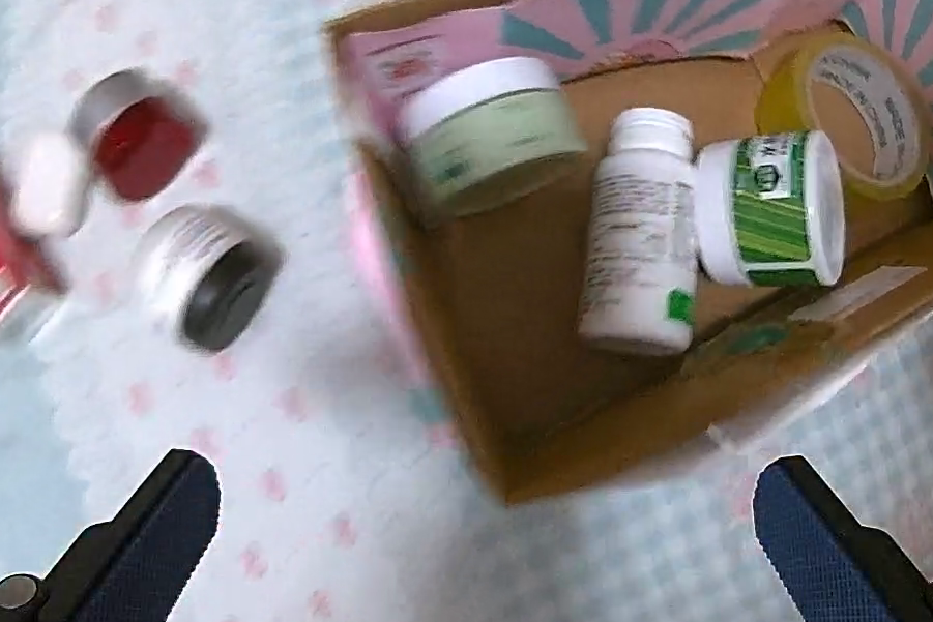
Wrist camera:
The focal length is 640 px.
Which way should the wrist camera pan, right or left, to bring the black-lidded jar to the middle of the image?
left
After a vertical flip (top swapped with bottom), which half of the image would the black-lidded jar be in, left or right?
left
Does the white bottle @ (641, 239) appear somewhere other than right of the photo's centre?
no
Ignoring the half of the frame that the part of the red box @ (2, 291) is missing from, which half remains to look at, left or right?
left
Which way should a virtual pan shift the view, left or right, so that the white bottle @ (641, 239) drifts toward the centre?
right
